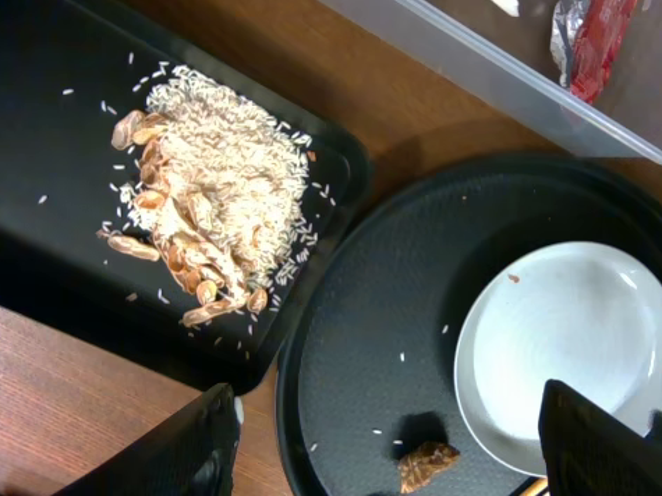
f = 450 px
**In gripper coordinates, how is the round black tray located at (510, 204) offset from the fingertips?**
right by 3.5 inches, down by 2.0 inches and forward by 10.0 inches

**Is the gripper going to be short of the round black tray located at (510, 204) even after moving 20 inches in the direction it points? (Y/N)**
N

